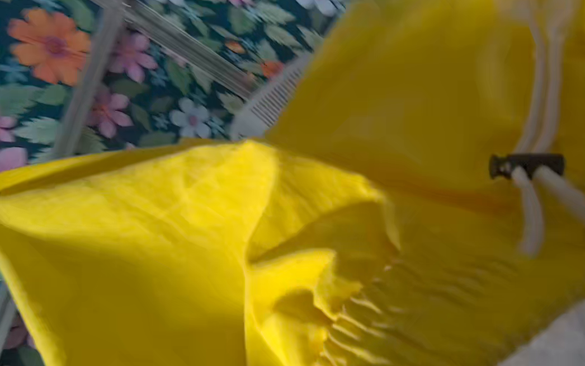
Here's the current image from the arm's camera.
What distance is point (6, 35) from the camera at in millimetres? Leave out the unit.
719
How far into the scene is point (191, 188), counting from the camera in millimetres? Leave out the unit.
248
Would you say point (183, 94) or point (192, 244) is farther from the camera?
point (183, 94)
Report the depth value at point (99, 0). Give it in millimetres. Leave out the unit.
792
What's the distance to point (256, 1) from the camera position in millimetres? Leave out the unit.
707
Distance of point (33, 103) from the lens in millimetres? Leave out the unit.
730
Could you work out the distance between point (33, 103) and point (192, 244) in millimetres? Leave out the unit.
628
